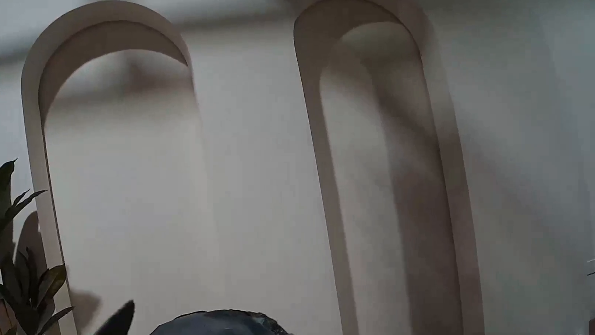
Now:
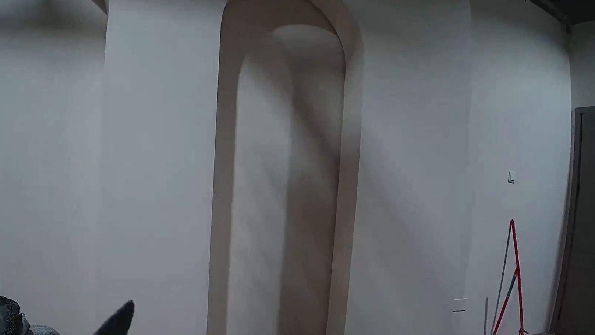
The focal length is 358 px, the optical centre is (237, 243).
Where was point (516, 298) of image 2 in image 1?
out of view
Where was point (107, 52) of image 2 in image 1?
[199, 100]
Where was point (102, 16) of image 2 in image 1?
[185, 69]
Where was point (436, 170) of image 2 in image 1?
[538, 131]
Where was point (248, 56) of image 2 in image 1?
[325, 67]
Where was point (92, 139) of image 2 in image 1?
[201, 181]
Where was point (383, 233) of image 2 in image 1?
[503, 207]
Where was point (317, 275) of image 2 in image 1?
[441, 265]
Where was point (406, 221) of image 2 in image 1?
[522, 190]
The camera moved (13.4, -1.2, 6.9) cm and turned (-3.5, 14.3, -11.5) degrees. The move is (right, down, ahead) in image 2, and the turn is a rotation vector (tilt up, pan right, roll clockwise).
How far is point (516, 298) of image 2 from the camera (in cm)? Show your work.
Match in image 1: out of view, so can't triangulate
Depth by eye ≈ 268.5 cm
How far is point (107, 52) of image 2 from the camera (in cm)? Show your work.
Match in image 1: (199, 100)
Lens distortion: too large to triangulate
Depth by eye ≈ 141.0 cm
